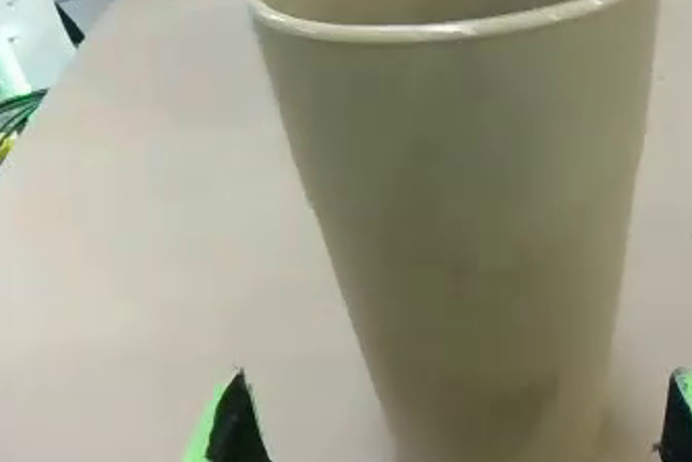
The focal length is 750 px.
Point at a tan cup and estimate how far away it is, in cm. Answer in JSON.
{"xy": [456, 52], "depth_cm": 12.0}
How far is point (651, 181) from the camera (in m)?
0.350
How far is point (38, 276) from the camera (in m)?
0.331
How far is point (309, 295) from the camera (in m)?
0.308
